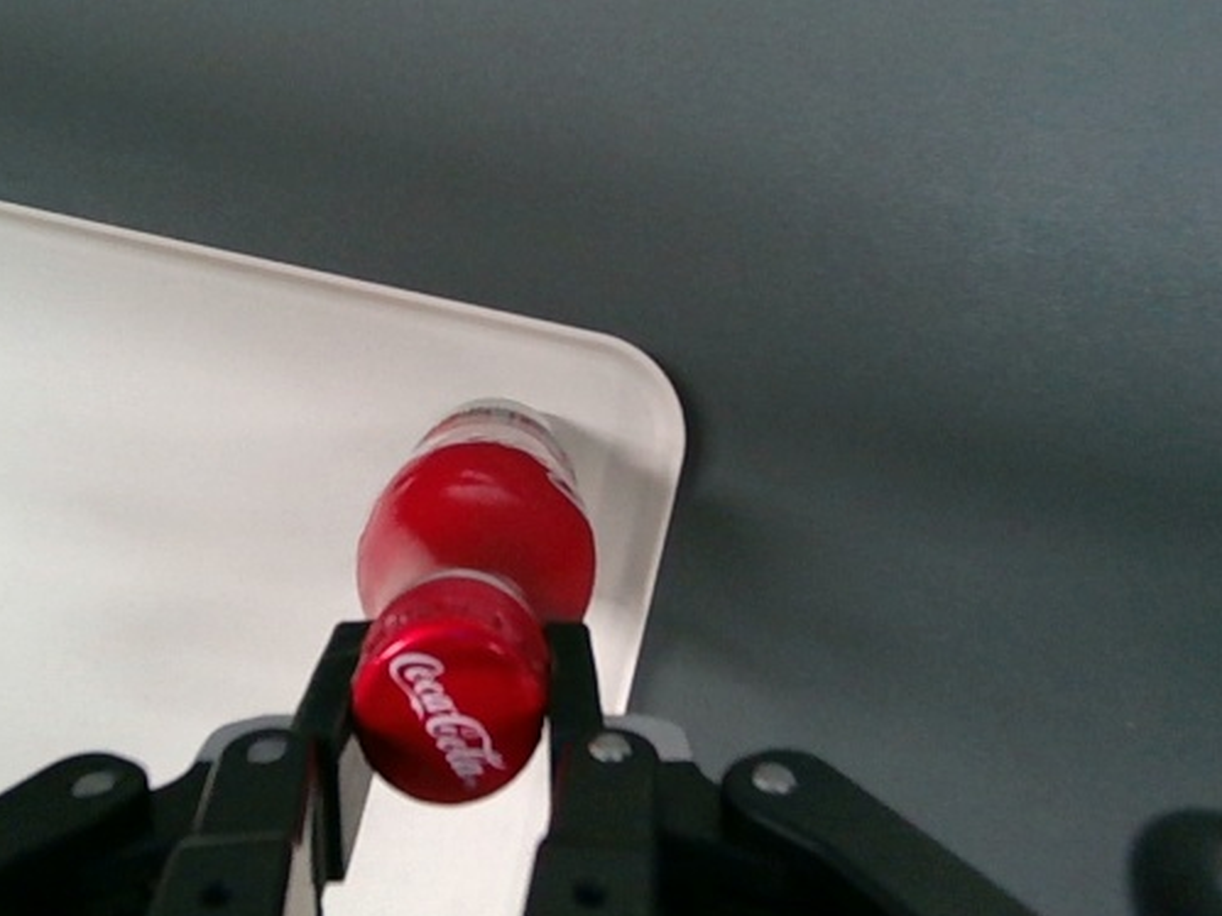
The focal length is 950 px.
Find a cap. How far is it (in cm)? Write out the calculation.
Location: (456, 662)
Edges: (450, 571), (450, 802)
Size in the image = 802 − 571 = 231 px
True size ≈ 3.0 cm
Depth = focal length × true size ÷ size in the image = 950 × 3.0 ÷ 231 = 12.3 cm
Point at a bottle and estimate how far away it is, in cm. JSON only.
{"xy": [478, 540], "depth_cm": 17.0}
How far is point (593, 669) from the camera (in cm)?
13.2
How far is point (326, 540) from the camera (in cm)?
33.5
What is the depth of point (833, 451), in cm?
31.8
